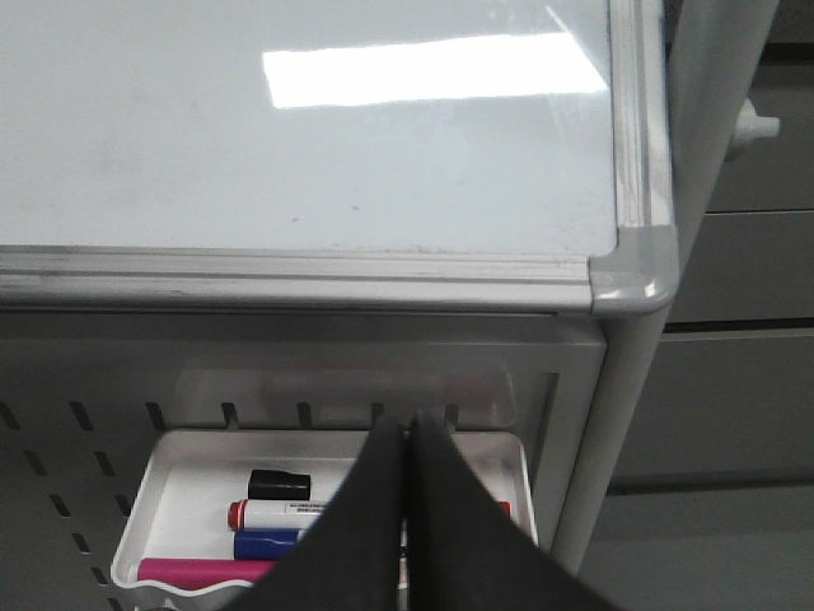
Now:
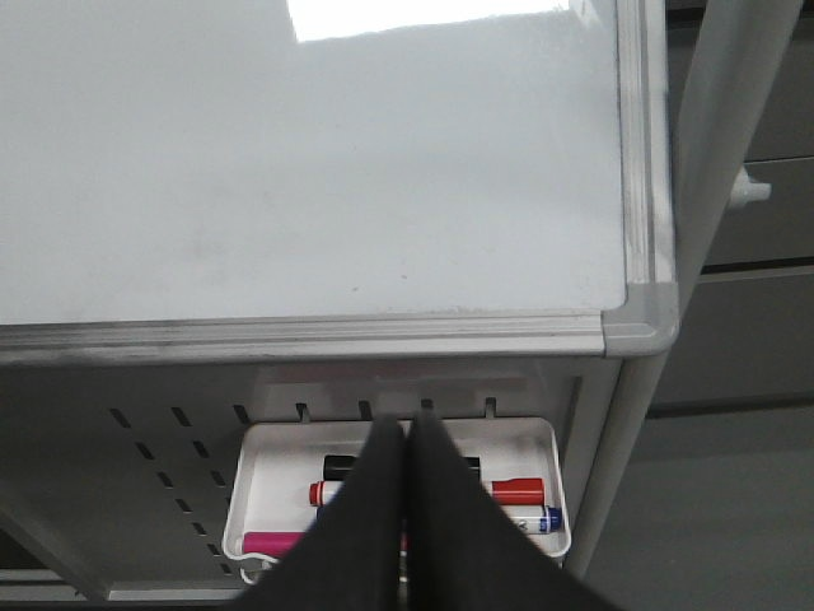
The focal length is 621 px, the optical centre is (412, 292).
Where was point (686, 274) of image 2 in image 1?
[685, 223]
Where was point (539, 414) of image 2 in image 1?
[507, 427]
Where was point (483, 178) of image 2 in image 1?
[454, 103]
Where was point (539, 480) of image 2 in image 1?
[505, 502]
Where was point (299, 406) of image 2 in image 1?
[226, 407]
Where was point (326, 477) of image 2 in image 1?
[251, 496]
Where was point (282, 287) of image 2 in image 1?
[206, 213]
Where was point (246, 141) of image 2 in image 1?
[177, 46]
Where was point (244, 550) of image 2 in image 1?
[140, 577]
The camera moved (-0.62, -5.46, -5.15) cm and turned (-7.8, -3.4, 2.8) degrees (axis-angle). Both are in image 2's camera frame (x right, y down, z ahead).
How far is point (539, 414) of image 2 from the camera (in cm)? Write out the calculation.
In image 1: (507, 427)
Lens distortion: small
Without the rotation = (507, 427) rotated by (7.8, 3.4, -2.8) degrees = (547, 336)
Disparity in y = 336 - 414 = -78 px
Pixels from centre = 336 - 292 = 44 px
Depth = (focal length * move down - pixels from centre * move ahead) / disparity = (621 * (-5.46) - 44 * (-5.15)) / (-78) = (-3390.66 - (-226.6)) / (-78) = -3164.06 / (-78) = 40.6 cm
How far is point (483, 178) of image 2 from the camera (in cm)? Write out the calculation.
In image 1: (454, 103)
Lens distortion: small
Without the rotation = (454, 103) rotated by (7.8, 3.4, -2.8) degrees = (483, 2)
Disparity in y = 2 - 178 = -176 px
Pixels from centre = 2 - 292 = -290 px
Depth = (focal length * move down - pixels from centre * move ahead) / disparity = (621 * (-5.46) - (-290) * (-5.15)) / (-176) = (-3390.66 - 1493.5) / (-176) = -4884.16 / (-176) = 27.8 cm
